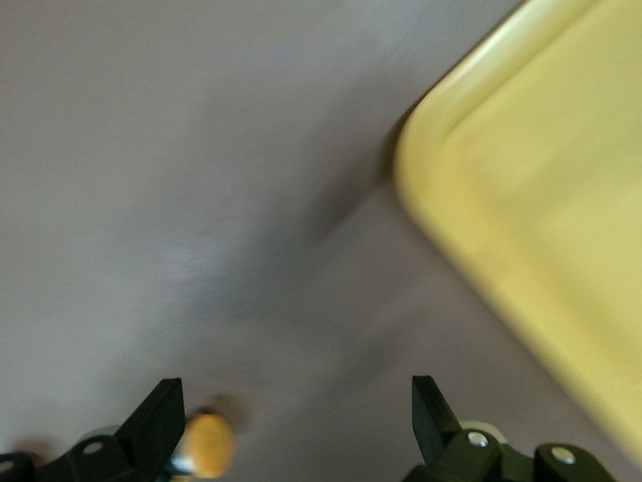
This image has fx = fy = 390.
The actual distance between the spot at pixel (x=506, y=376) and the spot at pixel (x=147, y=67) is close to 26.2 cm.
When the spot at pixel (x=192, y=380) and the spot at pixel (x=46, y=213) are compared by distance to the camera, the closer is the spot at pixel (x=46, y=213).
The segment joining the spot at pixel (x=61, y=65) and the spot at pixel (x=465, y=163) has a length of 20.8 cm.
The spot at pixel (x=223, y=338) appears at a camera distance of 24.6 cm.
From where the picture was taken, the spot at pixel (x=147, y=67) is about 18.9 cm away.
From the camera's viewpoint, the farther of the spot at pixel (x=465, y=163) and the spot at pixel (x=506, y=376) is the spot at pixel (x=506, y=376).
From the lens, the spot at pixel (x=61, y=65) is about 19.3 cm away.
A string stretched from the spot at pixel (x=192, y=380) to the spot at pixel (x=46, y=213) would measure 13.8 cm.
